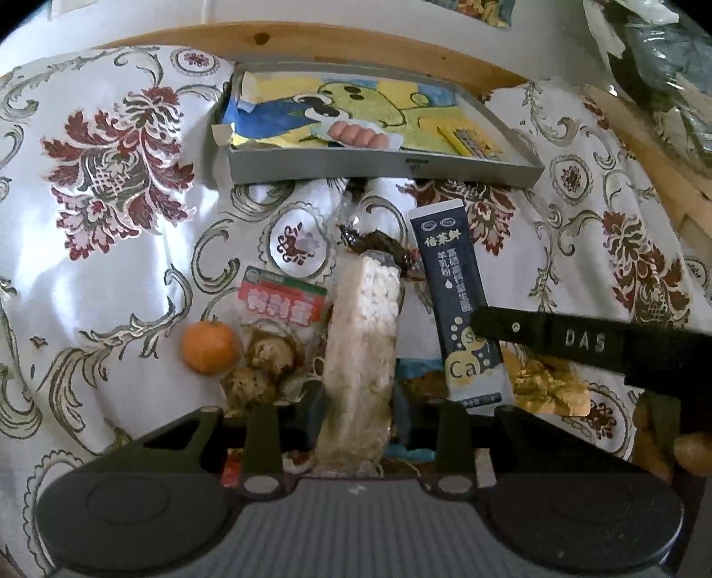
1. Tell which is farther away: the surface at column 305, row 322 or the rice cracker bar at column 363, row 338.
The surface at column 305, row 322.
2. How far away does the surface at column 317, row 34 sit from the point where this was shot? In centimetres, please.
34.9 centimetres.
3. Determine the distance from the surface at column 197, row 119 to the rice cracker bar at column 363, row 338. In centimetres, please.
27.6 centimetres.
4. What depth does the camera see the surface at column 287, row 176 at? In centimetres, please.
26.9 centimetres.
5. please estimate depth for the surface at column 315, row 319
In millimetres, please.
226 millimetres.
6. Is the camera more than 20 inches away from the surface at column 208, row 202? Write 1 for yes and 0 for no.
0
